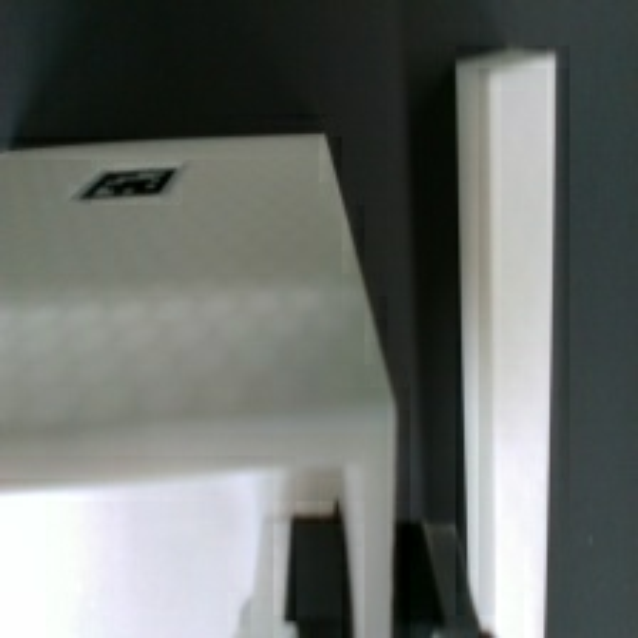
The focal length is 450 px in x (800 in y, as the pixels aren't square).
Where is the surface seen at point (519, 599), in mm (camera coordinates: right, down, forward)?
(75, 62, 174)

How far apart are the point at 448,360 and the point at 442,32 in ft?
0.238

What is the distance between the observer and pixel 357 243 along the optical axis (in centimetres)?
17.4

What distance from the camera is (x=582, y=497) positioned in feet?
0.666

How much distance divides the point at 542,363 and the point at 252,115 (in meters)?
0.113

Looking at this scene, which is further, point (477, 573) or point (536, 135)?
point (477, 573)

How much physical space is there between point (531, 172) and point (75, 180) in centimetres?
13.5

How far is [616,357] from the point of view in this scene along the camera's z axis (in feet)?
0.626

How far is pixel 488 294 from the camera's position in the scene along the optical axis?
154 mm

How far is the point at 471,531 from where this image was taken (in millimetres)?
199

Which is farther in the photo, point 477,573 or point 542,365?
point 477,573

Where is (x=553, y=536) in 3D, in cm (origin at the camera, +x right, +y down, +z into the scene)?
(10.5, 5.7, 20.6)

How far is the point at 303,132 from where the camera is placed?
0.542 feet

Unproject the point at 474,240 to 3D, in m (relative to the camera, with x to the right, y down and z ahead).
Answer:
(0.055, -0.015, 0.166)

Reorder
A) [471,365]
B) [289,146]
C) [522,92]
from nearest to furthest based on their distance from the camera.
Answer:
[522,92], [289,146], [471,365]

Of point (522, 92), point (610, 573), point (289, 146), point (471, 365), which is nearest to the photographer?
point (522, 92)

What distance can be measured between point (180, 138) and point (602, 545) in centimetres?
21.0

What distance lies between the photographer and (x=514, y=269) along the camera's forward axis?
148mm

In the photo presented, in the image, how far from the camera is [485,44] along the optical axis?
162 mm

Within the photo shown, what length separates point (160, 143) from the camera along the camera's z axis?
16.1cm

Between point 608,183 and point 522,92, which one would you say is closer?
point 522,92

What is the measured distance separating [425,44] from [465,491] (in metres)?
0.109

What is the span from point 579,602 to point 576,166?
0.119m
